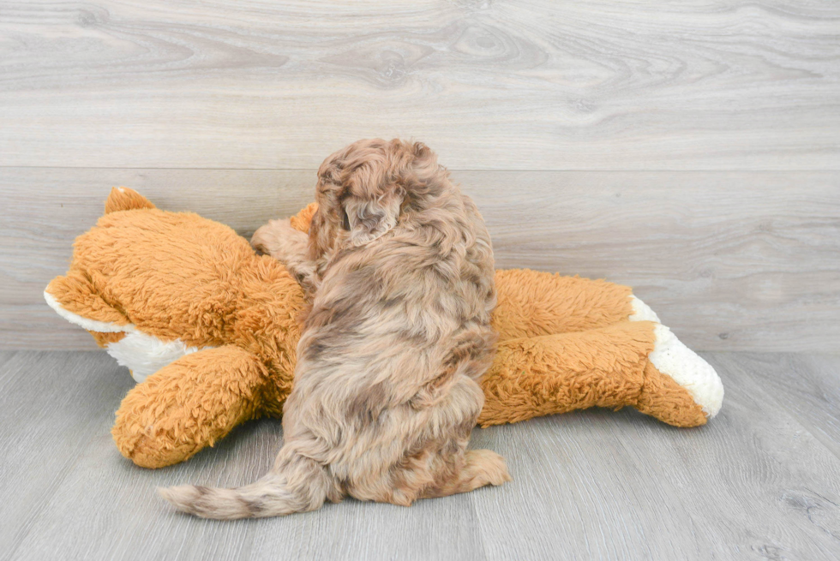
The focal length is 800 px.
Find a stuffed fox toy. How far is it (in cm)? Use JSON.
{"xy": [249, 337], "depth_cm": 74.1}
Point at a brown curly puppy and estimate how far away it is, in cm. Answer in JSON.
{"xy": [380, 342], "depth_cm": 63.6}
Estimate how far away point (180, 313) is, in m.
0.736
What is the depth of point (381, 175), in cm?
65.8
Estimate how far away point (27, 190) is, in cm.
85.4
